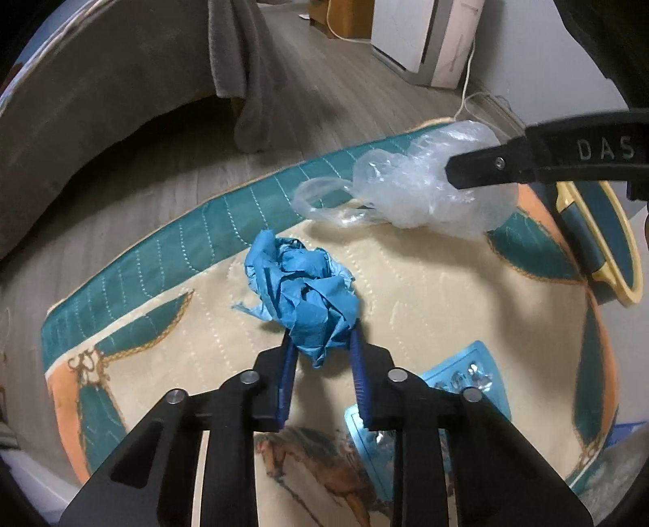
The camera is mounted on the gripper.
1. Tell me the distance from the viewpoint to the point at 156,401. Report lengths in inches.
4.4 in
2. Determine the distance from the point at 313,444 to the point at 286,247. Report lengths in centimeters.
10.9 cm
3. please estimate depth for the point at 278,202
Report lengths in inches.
6.0 in
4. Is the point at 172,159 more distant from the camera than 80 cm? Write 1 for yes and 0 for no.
0
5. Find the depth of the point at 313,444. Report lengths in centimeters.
11.2 cm
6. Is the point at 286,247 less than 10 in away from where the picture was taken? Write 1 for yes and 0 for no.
1
